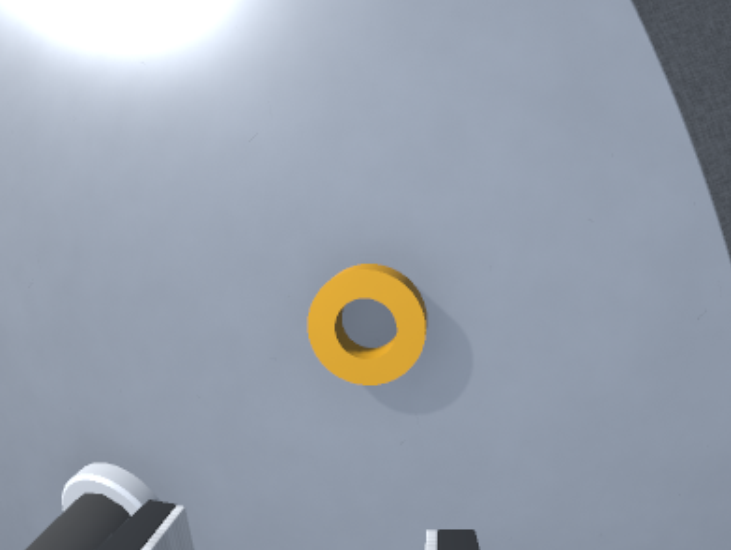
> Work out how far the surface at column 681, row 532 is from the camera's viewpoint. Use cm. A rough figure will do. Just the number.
28
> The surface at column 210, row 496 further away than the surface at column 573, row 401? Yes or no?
yes
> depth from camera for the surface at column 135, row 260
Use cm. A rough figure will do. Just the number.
31
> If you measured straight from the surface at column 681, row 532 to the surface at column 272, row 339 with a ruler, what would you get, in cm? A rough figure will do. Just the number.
29
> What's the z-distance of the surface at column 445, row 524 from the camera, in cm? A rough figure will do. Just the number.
31
